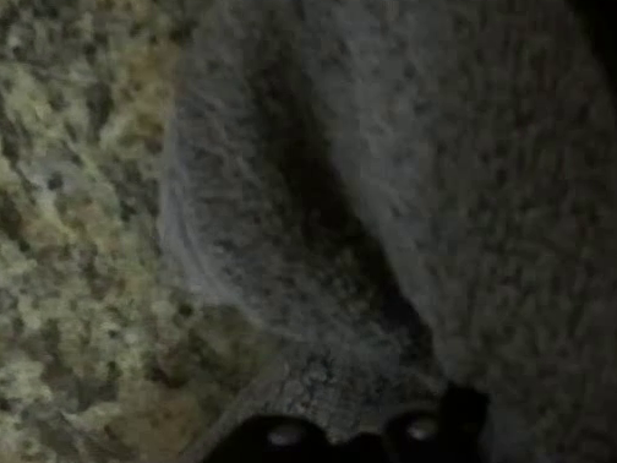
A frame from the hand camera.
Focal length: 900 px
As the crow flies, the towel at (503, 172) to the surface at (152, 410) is 126 millimetres.
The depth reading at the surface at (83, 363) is 215 millimetres.
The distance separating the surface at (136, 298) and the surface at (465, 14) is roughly 113 millimetres.
